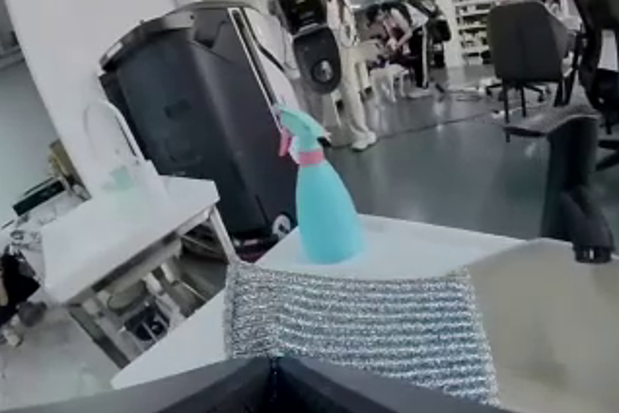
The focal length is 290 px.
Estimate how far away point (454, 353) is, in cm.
11.8
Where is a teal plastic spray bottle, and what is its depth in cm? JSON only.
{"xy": [329, 228], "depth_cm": 37.1}
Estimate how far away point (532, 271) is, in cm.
19.1
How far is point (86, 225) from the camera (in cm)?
87.6
